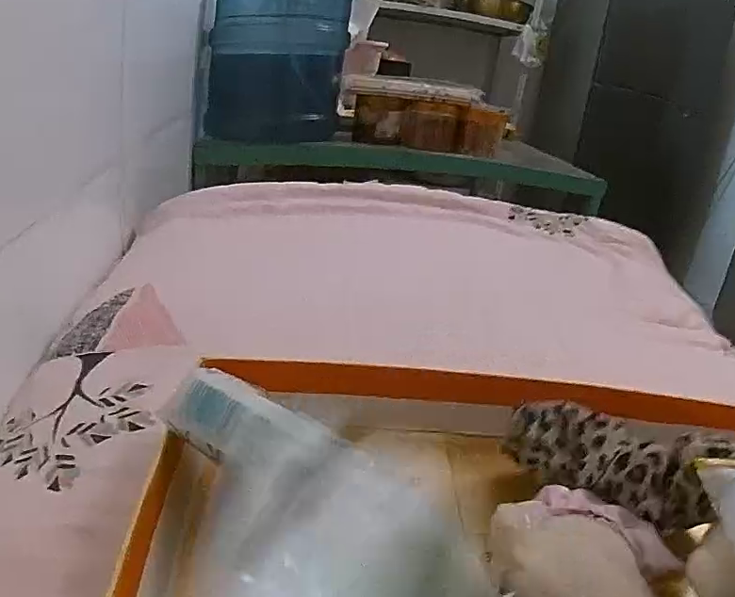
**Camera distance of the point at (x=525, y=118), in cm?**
roughly 226.7 cm

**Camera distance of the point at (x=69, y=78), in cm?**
roughly 36.6 cm

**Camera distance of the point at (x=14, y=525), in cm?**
roughly 18.3 cm

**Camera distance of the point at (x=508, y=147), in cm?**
roughly 134.8 cm

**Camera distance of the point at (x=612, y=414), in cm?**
roughly 25.2 cm

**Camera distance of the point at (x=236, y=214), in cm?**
roughly 55.4 cm

